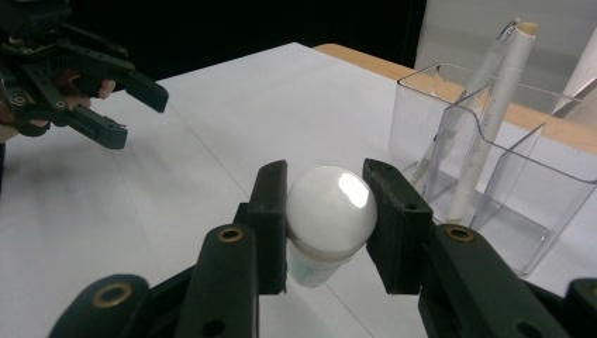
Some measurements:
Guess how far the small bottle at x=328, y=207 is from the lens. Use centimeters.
8 cm
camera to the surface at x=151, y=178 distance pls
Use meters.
0.32 m
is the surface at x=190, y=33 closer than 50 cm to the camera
No
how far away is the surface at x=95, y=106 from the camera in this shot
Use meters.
0.45 m
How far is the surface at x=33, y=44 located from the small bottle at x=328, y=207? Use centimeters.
29 cm
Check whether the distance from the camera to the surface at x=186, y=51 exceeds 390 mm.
Yes
